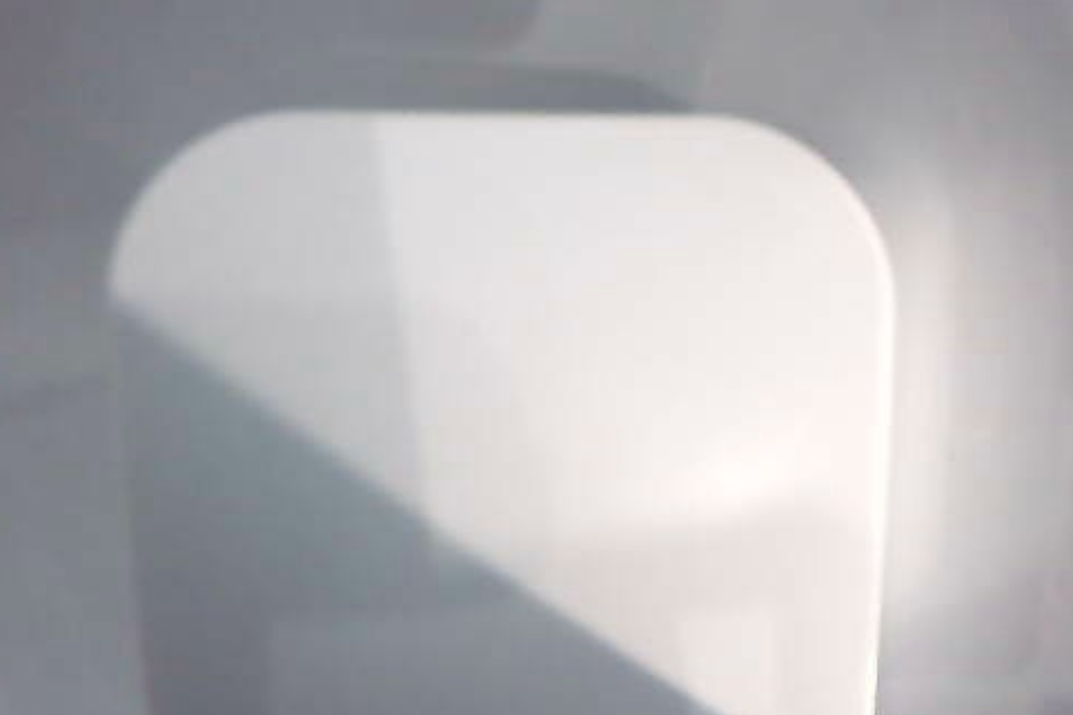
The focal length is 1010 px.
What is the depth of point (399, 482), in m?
0.086
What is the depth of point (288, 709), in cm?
8.8
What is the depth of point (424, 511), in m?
0.086
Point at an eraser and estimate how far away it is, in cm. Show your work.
Location: (508, 500)
Endpoints: (134, 526), (884, 526)
Size in pixels = 884 - 134 = 750 px
Physical size: about 6.4 cm
Distance from the camera = focal length * physical size / size in pixels = 1010 * 6.4 / 750 = 8.6 cm
